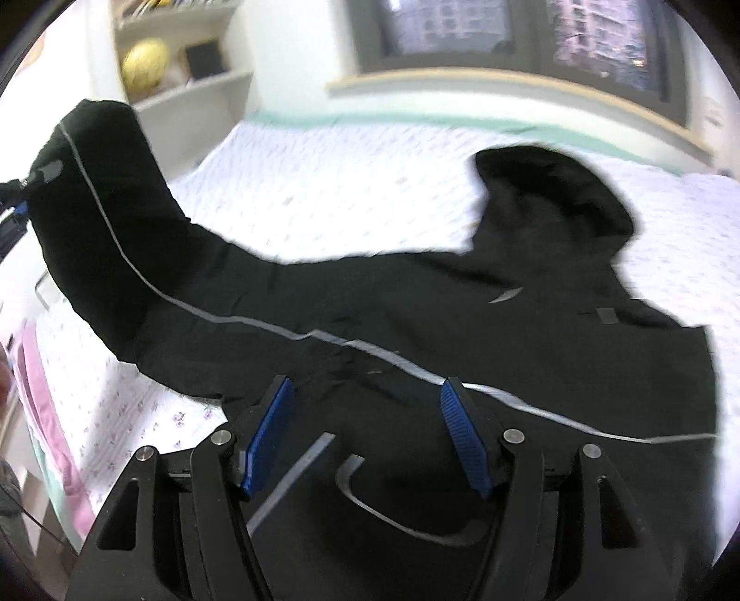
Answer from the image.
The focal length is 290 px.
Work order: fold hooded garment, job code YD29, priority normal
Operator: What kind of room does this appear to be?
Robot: A bedroom
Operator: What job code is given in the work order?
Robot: YD29
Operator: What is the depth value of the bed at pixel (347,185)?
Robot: 57.9cm
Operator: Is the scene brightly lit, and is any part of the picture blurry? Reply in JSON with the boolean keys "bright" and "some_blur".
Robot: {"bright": true, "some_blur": true}
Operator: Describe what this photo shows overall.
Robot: A black garment with a light stripe is spread out in a bedroom, with its hood at the far side and one sleeve raised at the left. Two black gripper fingers with blue pads are in the foreground. Behind are a window and a wall shelf holding a round yellow object.
